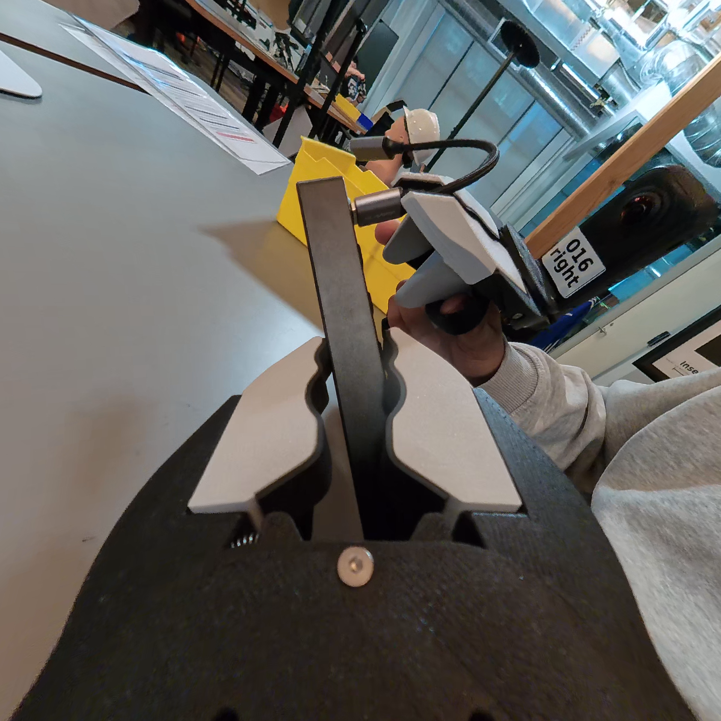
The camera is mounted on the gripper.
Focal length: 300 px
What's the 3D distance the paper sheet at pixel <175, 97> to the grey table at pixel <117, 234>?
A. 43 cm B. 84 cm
A
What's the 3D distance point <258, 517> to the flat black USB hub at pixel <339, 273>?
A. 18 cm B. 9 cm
B
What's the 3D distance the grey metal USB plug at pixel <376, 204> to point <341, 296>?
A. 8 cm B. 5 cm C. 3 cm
B
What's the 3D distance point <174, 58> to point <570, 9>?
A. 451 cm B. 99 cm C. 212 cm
A
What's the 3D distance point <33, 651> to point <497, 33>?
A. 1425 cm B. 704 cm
B
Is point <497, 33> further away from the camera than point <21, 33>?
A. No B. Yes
B
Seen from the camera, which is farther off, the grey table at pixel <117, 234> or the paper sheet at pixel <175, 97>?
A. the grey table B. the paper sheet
B
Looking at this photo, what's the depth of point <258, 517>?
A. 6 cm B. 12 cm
A
